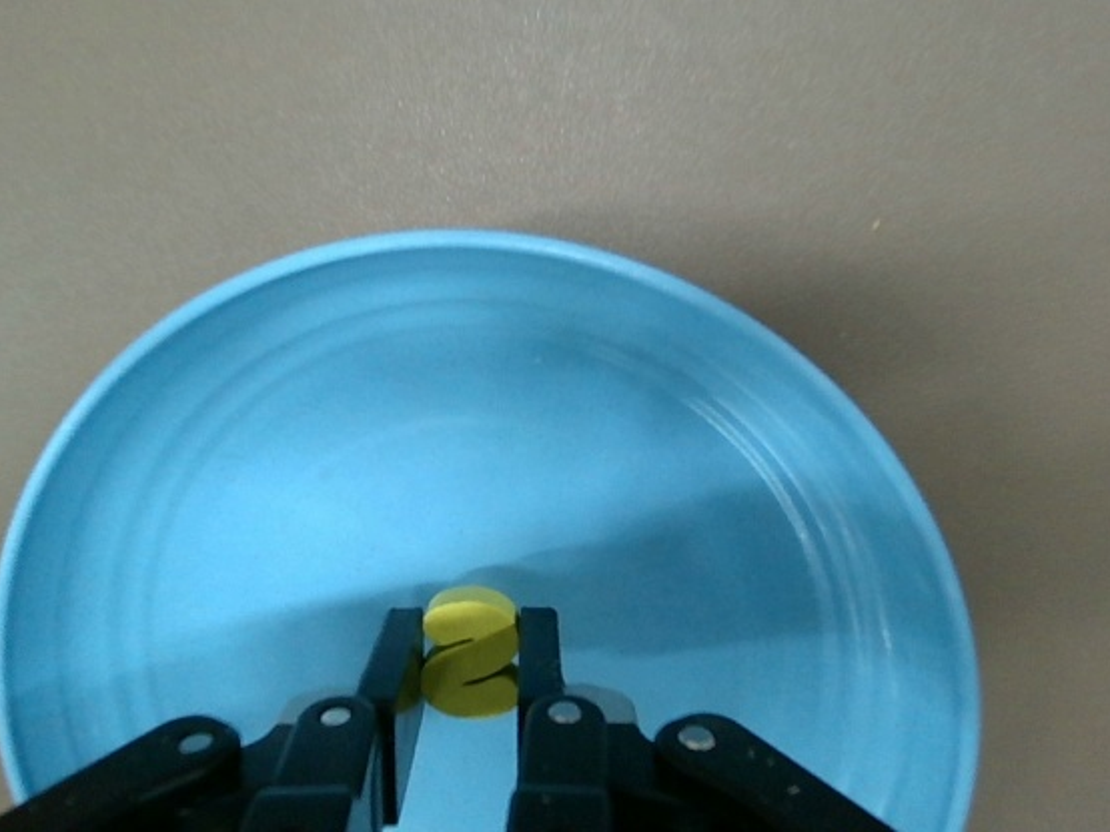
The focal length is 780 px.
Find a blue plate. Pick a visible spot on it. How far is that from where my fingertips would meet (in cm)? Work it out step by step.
Where the fingertips would meet: at (468, 653), depth ≈ 16.4 cm
Blue plate: at (379, 422), depth ≈ 16.5 cm
Forward = object depth − fingertip depth = 16.5 − 16.4 = 0.1 cm
Right of the fingertips ≈ -1.9 cm
Down from the fingertips ≈ -4.9 cm
Total distance = √(forward² + right² + down²) = √(0.1² + (-1.9)² + (-4.9)²) = 5.3 cm
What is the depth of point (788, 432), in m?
0.15
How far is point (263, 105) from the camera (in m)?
0.16
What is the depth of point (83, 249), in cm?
17.2
